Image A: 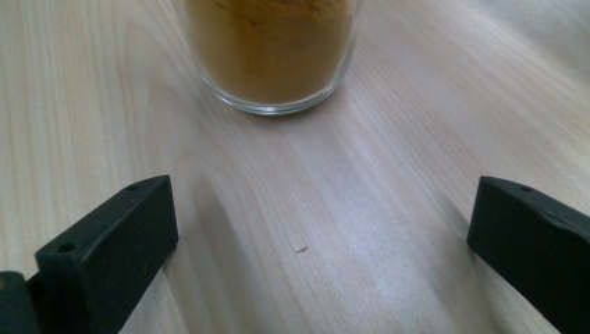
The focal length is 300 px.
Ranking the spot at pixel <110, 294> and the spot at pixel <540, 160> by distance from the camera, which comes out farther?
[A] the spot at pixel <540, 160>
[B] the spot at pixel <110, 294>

A

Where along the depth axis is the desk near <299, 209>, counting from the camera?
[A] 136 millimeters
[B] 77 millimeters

A

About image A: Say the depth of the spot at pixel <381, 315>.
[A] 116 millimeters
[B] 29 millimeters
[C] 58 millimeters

A

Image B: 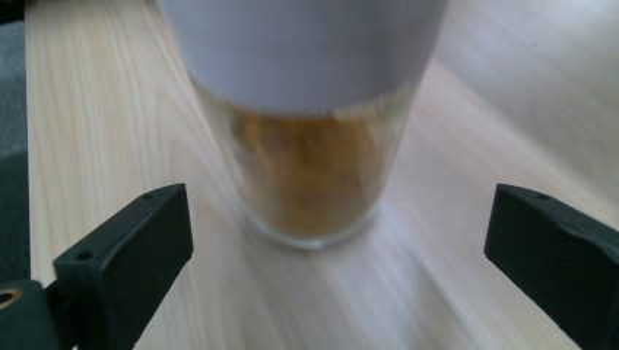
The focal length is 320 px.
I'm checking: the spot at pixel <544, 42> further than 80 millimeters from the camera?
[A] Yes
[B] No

A

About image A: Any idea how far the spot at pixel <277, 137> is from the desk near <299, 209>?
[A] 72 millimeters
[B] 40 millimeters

B

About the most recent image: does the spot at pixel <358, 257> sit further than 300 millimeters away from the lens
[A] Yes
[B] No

B

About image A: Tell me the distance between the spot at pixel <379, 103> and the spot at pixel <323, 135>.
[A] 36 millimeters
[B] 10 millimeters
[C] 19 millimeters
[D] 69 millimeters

A

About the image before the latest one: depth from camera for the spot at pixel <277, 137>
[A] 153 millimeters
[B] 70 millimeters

A

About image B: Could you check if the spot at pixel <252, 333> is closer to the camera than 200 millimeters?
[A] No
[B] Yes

B

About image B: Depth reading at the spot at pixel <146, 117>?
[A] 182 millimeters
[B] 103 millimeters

A

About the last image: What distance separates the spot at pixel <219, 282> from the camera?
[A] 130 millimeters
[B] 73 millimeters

A

